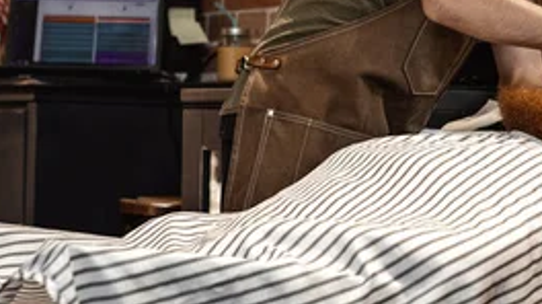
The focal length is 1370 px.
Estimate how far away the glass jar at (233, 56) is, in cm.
359.3
